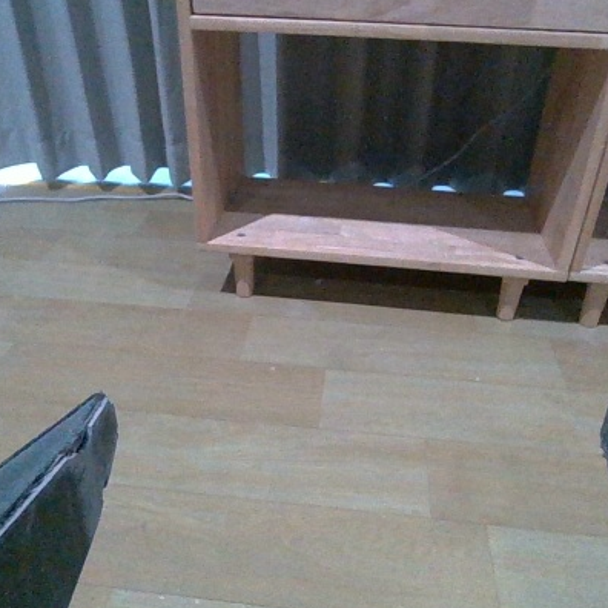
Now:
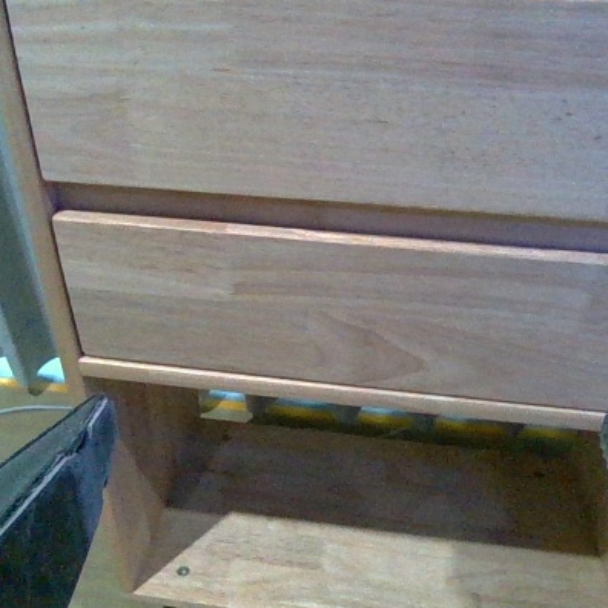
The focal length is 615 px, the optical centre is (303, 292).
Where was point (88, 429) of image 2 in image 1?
on the gripper
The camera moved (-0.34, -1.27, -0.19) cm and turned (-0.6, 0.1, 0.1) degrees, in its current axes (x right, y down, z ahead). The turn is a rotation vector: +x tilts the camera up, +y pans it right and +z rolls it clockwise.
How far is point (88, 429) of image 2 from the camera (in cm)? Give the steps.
Match in image 1: it moves with the camera, so can't triangulate
Depth ~ 8.9 cm
